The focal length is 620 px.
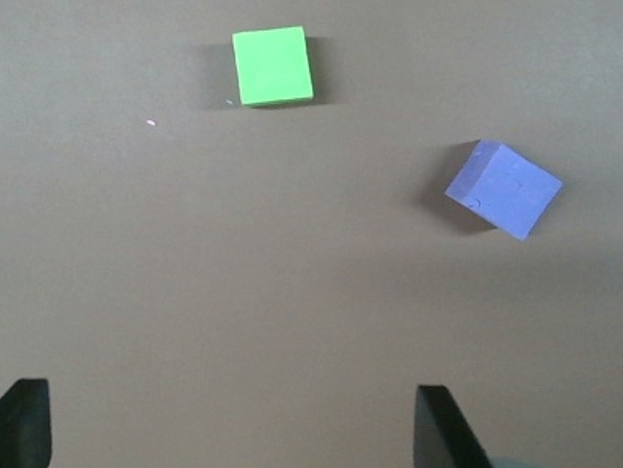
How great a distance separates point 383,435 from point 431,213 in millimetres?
222

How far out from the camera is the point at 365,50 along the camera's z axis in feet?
1.836

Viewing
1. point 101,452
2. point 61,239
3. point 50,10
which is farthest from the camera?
point 101,452

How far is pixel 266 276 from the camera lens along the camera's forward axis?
0.596 meters

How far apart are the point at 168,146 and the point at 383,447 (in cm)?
35.9

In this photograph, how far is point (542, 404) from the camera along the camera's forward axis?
24.69 inches

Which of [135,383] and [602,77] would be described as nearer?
[602,77]

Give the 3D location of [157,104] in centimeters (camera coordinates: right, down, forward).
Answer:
(-14.3, -12.0, 56.3)

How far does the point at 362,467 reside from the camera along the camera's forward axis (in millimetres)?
634

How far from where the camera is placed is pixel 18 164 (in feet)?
1.869

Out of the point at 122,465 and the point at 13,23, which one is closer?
the point at 13,23

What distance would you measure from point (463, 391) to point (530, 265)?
13.8 cm

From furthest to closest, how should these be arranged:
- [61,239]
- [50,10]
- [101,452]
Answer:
1. [101,452]
2. [61,239]
3. [50,10]

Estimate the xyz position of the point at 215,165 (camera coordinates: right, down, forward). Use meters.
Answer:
(-0.090, -0.064, 0.575)

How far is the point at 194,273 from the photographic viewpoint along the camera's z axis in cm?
59.3

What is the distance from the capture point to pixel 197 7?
548mm

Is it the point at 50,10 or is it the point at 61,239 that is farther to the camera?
the point at 61,239

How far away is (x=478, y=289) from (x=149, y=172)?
0.329 metres

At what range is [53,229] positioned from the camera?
58.2cm

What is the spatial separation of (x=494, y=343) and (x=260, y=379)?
22.7 cm

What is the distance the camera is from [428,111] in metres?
0.572

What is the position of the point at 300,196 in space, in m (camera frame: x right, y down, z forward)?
(-0.011, -0.036, 0.583)

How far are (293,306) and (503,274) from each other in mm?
200
